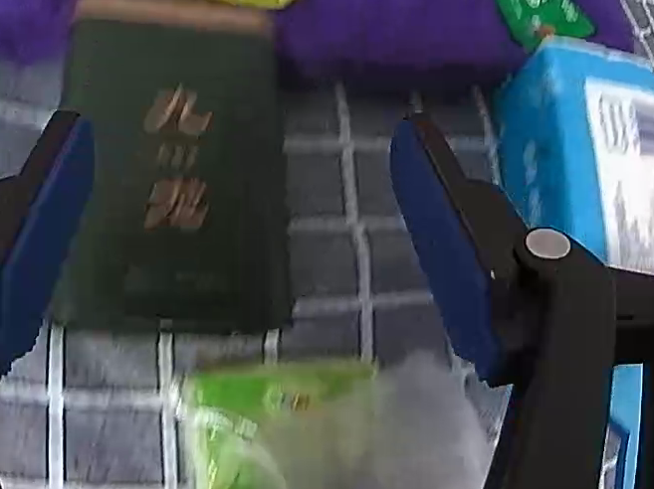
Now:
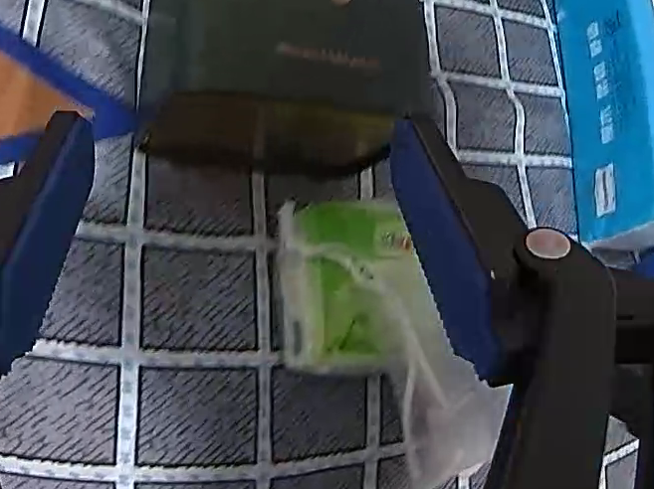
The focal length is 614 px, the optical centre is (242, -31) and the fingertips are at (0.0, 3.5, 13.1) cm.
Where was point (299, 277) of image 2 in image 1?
[192, 434]
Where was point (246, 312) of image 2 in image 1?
[154, 455]
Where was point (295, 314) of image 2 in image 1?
[191, 462]
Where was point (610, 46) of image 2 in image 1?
[543, 174]
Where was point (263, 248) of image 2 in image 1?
[167, 405]
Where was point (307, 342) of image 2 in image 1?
[200, 485]
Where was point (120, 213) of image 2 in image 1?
[43, 376]
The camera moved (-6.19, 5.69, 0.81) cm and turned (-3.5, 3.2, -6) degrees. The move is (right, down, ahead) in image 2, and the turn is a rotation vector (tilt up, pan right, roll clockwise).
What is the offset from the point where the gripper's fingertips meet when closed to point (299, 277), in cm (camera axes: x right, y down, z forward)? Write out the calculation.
In image 1: (192, 434)
Lens distortion: too large to triangulate
Depth by eye ≈ 17.1 cm
Right of the camera ≈ 1.7 cm
Down from the camera ≈ 9.5 cm
From the fingertips = (right, down, depth) − fingertips = (1.7, 9.5, 17.1) − (0.0, 3.5, 13.1) = (1.7, 6.0, 4.0) cm
Between the fingers? no
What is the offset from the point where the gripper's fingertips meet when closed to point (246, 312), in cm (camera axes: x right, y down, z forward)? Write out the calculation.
In image 1: (154, 455)
Lens distortion: too large to triangulate
Depth by eye ≈ 17.4 cm
Right of the camera ≈ 0.1 cm
Down from the camera ≈ 11.0 cm
From the fingertips = (right, down, depth) − fingertips = (0.1, 11.0, 17.4) − (0.0, 3.5, 13.1) = (0.1, 7.5, 4.3) cm
Between the fingers? no
